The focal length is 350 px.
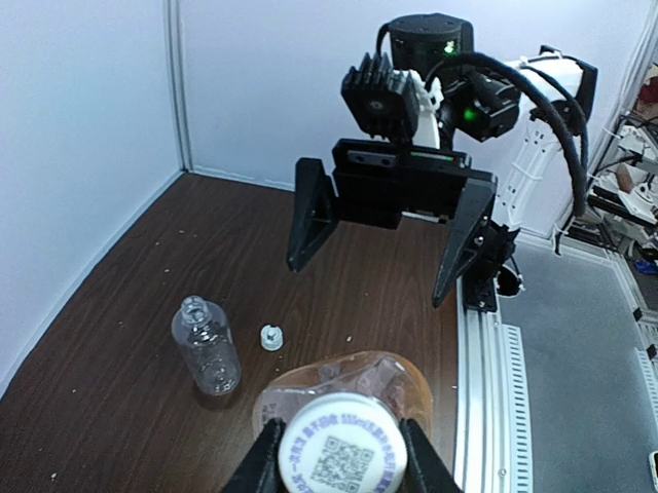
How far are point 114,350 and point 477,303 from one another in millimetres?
638

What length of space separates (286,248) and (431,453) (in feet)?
2.037

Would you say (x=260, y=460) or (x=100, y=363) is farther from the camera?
(x=100, y=363)

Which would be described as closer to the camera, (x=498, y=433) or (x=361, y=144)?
(x=361, y=144)

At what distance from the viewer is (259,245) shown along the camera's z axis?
67.1cm

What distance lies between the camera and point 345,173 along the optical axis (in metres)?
0.256

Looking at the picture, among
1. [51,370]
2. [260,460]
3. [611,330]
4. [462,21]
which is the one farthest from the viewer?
[611,330]

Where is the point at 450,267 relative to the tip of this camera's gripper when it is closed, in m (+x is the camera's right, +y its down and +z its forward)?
(0.063, -0.047, 0.096)

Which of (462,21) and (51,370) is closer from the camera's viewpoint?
(462,21)

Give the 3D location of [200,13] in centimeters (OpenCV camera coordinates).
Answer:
(-31.0, -55.1, 61.0)

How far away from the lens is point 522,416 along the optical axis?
45.2 centimetres

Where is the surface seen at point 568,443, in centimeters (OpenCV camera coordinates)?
(36.9, 29.9, 41.6)

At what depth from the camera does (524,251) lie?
2.465ft

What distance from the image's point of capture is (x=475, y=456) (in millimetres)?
406

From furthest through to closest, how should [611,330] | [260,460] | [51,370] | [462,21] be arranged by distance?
[611,330] → [51,370] → [462,21] → [260,460]

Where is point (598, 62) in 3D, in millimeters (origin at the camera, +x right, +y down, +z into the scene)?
(535, -400, 492)

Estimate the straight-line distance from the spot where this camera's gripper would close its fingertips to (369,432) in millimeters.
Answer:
28

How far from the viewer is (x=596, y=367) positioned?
1.718 ft

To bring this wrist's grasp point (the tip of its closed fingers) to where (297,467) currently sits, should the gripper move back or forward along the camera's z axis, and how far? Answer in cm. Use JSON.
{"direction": "back", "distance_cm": 2.6}

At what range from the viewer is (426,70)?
0.229 m

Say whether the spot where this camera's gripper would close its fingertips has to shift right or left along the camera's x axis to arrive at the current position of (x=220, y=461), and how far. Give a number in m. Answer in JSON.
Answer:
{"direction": "left", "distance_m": 0.152}

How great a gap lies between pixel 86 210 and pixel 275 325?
44.4 centimetres

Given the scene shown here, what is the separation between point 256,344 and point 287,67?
0.571 m

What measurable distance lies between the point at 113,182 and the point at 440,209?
2.236ft

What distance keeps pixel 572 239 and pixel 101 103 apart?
46.15 inches

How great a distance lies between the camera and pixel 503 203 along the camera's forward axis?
21.24 inches

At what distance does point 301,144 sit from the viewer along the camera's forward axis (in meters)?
0.795
